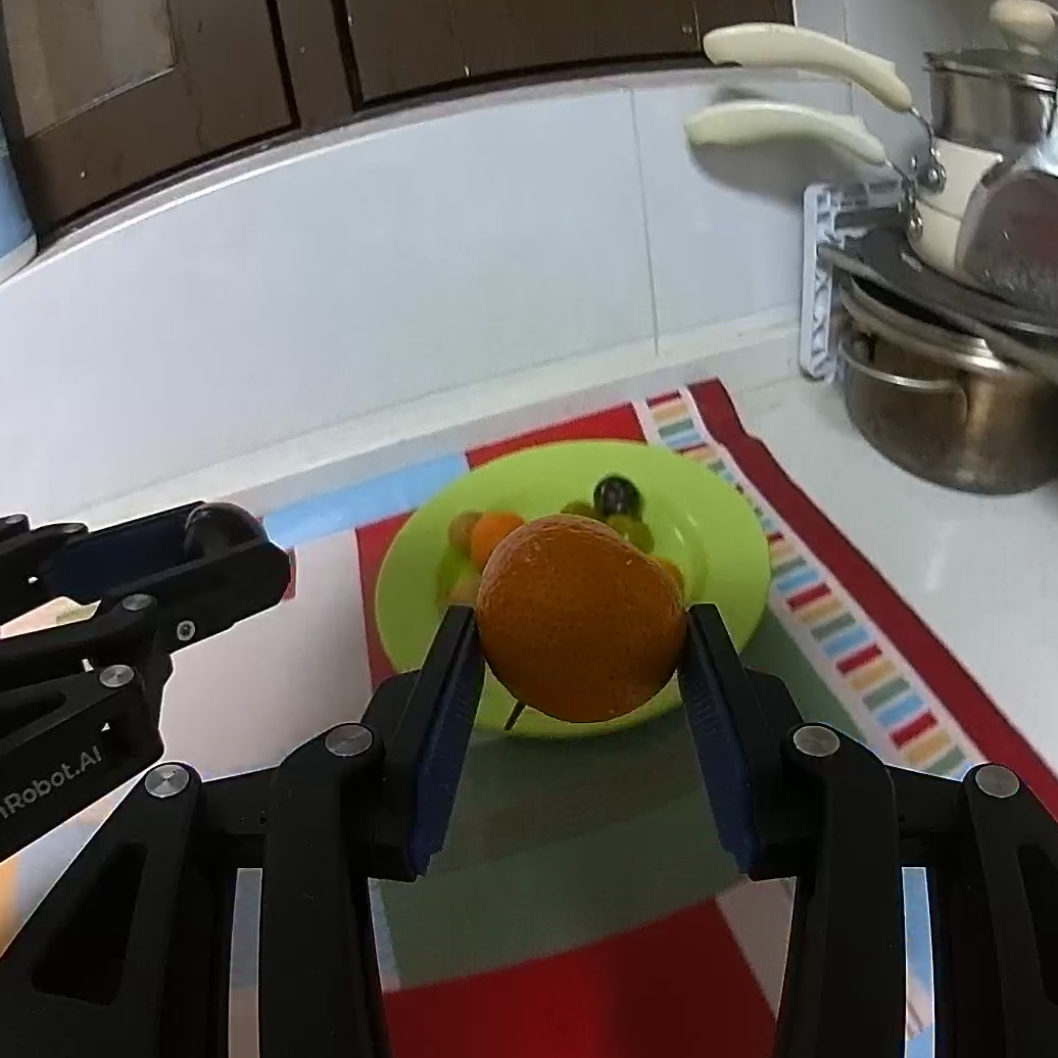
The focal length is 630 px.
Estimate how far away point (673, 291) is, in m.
0.455
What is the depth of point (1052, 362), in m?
0.262
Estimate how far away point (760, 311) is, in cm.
48.8
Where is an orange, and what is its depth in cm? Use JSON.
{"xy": [582, 619], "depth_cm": 9.9}
